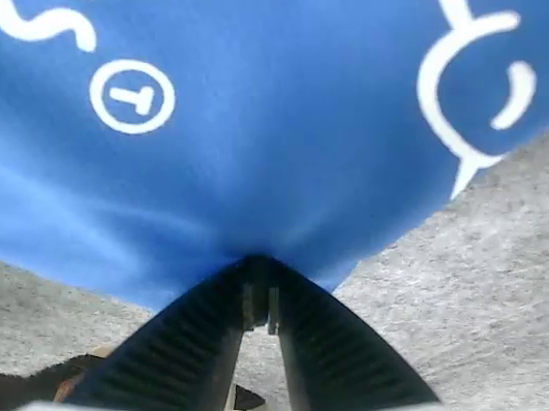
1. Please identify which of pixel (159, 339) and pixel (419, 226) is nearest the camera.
Pixel (159, 339), it seems.
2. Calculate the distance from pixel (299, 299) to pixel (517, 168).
About 2.4 inches.
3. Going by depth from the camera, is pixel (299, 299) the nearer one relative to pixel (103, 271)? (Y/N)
Y
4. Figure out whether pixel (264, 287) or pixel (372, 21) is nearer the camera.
Pretty sure it's pixel (372, 21).
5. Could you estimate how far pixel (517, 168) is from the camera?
Approximately 4.4 inches.
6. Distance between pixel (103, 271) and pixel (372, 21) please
4.6 inches
